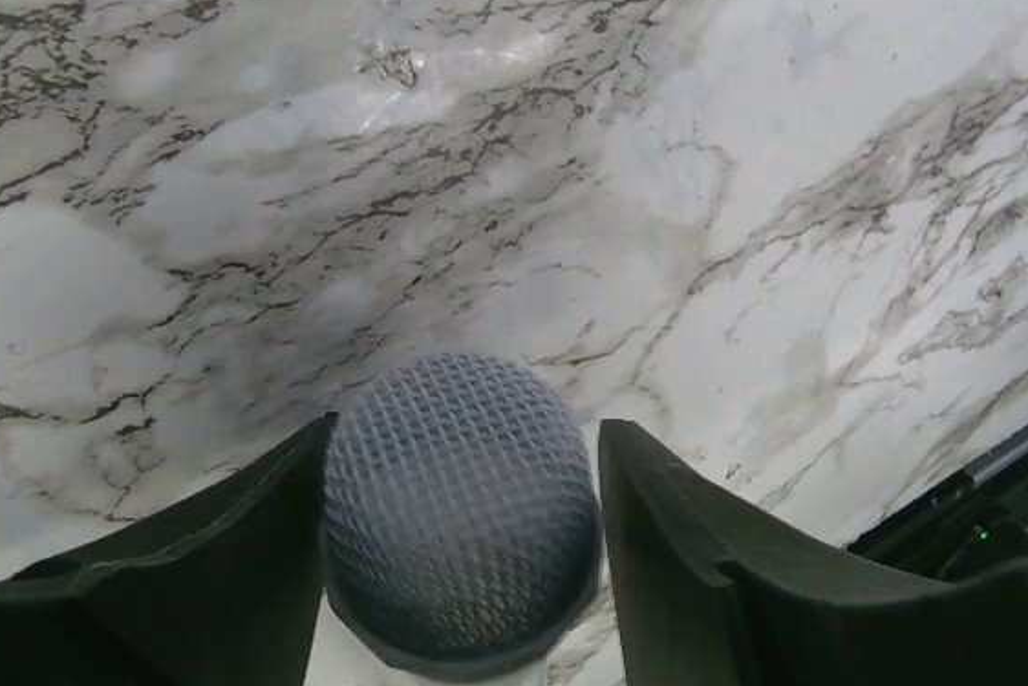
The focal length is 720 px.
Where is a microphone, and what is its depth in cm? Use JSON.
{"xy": [460, 502], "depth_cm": 12.2}
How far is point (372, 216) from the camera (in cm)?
13.8
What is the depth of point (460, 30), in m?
0.127
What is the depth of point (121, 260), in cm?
12.0
